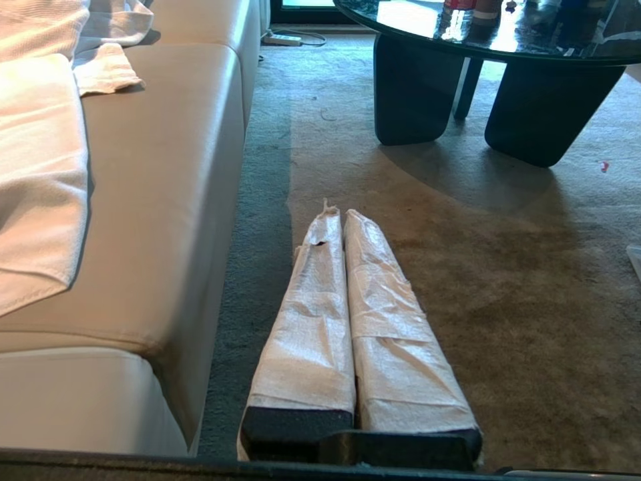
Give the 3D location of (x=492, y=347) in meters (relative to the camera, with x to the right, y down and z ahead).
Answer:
(0.349, 0.220, 0.892)

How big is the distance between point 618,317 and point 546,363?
234 millimetres

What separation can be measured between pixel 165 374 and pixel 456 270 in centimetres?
80.7

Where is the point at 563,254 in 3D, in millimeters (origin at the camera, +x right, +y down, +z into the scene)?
(607, 35, 1106)

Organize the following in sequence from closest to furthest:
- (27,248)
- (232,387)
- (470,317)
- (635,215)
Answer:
(27,248) < (232,387) < (470,317) < (635,215)

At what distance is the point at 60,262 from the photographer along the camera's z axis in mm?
405

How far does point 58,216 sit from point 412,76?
111.5 centimetres

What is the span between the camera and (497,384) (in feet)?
2.727

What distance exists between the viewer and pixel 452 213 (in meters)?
1.207

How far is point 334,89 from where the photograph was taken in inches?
69.55

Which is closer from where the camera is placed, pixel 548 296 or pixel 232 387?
pixel 232 387

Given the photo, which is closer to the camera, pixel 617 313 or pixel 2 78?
pixel 2 78

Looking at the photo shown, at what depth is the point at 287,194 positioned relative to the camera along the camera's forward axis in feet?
4.059

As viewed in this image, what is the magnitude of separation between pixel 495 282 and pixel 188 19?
37.50 inches

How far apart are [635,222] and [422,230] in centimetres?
59.6

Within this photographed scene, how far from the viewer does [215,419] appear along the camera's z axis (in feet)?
2.445

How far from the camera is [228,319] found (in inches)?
35.09

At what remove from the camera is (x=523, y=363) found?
86.9 centimetres

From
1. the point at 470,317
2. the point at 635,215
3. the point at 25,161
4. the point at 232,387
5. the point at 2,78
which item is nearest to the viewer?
the point at 25,161

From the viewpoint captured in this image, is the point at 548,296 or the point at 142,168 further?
the point at 548,296

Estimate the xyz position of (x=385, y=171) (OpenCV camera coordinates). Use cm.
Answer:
(19.7, -21.1, 134.3)

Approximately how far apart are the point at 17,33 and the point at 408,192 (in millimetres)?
972

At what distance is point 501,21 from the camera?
3.489ft
